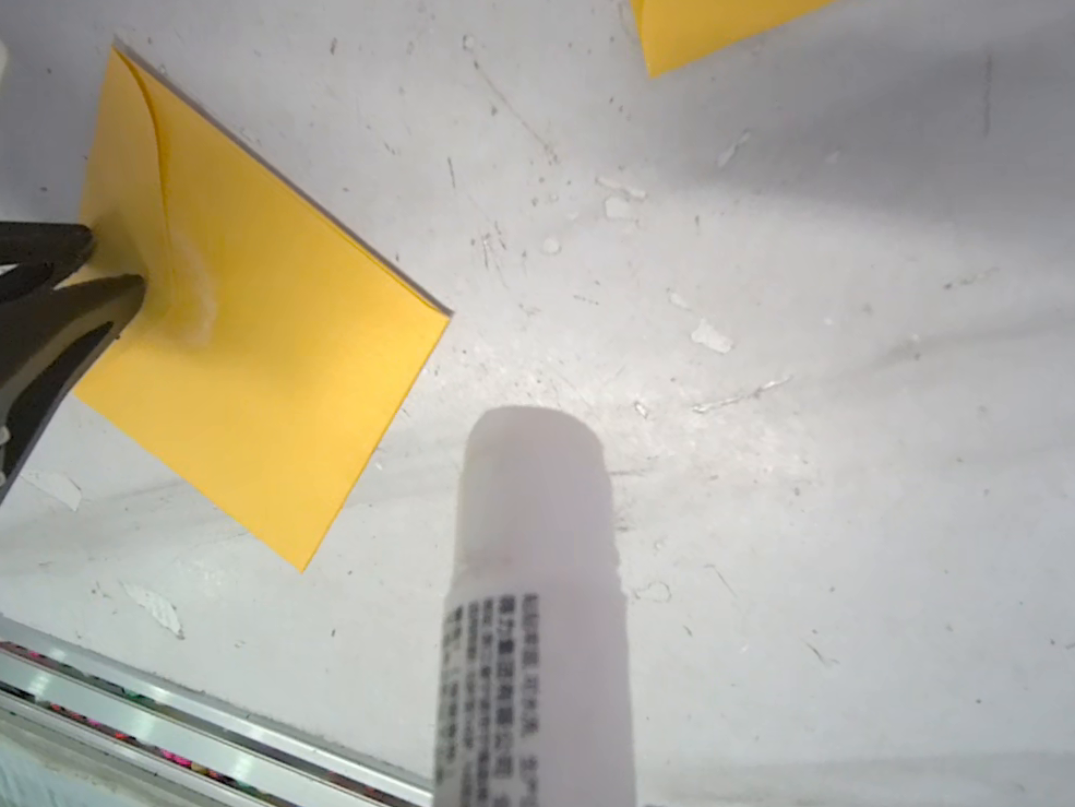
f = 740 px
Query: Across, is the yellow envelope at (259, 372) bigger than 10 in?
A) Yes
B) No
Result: B) No
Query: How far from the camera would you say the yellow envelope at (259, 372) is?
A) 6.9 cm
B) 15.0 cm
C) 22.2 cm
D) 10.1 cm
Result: C) 22.2 cm
